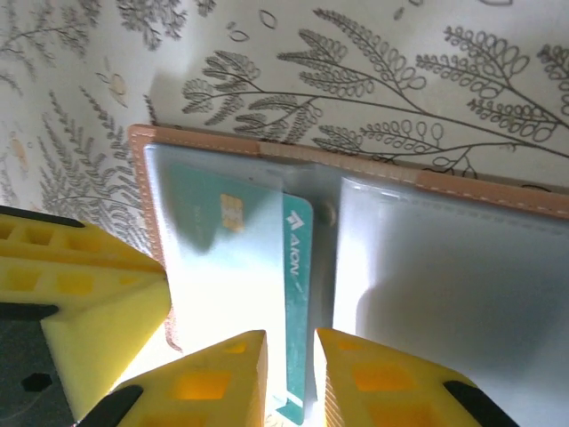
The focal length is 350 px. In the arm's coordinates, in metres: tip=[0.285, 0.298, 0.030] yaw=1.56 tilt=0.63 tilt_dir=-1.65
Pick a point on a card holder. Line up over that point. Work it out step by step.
Card holder: pixel (429, 269)
Spot straight below the gripper: (307, 328)
Offset right in the image ~ 0.029 m
Offset up in the image ~ 0.026 m
Image right, in the arm's axes = (cos(yaw), sin(yaw)) = (cos(1.56), sin(1.56)) = (0.011, 1.000)
Image up, in the arm's axes = (-sin(yaw), cos(yaw)) = (-1.000, 0.011)
Move = offset right * image right + offset up * image up = 0.029 * (0.011, 1.000) + 0.026 * (-1.000, 0.011) = (-0.026, 0.029) m
Goal = tip + move = (0.285, 0.298) + (-0.026, 0.029) = (0.259, 0.327) m
Distance to move = sqrt((-0.026)**2 + 0.029**2) = 0.039 m
Lined up before moving (within 0.02 m)? 0.039 >= 0.02, so no
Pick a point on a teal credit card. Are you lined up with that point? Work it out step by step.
Teal credit card: pixel (297, 209)
Spot straight below the gripper: (307, 328)
Offset right in the image ~ -0.003 m
Offset up in the image ~ 0.036 m
Image right, in the arm's axes = (cos(yaw), sin(yaw)) = (cos(1.56), sin(1.56)) = (0.011, 1.000)
Image up, in the arm's axes = (-sin(yaw), cos(yaw)) = (-1.000, 0.011)
Move = offset right * image right + offset up * image up = -0.003 * (0.011, 1.000) + 0.036 * (-1.000, 0.011) = (-0.036, -0.003) m
Goal = tip + move = (0.285, 0.298) + (-0.036, -0.003) = (0.249, 0.295) m
Distance to move = sqrt((-0.036)**2 + (-0.003)**2) = 0.036 m
Lined up (within 0.02 m)? 0.036 >= 0.02, so no
